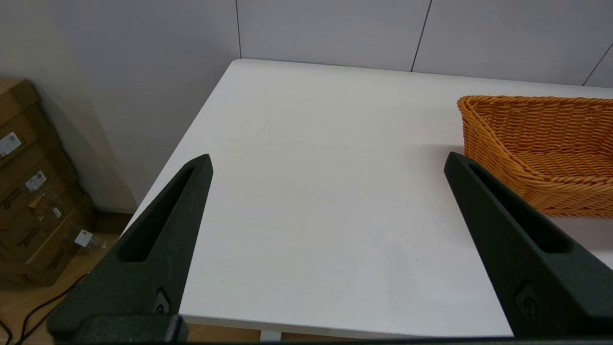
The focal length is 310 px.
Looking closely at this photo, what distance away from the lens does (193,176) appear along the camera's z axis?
10.3cm

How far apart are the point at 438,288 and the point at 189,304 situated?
24.4 cm

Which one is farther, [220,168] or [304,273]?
[220,168]

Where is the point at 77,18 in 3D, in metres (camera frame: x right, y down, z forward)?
(-0.502, -0.338, 0.685)

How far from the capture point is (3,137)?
78.1cm

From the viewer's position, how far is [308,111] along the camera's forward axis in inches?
22.00

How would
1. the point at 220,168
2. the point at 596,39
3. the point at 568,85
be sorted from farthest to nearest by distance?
the point at 568,85
the point at 596,39
the point at 220,168

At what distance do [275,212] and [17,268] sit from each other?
3.248 ft

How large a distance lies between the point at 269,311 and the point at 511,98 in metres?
0.430

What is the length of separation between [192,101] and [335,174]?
20.97 inches

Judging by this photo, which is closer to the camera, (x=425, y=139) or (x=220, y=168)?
(x=220, y=168)

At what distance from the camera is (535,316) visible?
0.240 ft

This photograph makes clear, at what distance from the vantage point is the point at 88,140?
0.929 meters

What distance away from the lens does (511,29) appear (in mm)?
639

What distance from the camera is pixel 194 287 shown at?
29.8cm

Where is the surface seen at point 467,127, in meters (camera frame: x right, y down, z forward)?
(0.214, -0.060, 0.408)

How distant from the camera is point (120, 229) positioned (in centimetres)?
117.0

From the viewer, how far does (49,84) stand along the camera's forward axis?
809mm

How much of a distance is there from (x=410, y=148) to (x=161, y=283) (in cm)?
46.9

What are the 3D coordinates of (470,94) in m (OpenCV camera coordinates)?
(0.349, -0.167, 0.655)

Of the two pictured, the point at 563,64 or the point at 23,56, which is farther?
the point at 23,56

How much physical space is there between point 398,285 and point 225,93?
0.453m

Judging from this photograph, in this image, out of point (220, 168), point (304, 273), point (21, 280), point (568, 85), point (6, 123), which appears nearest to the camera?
point (304, 273)
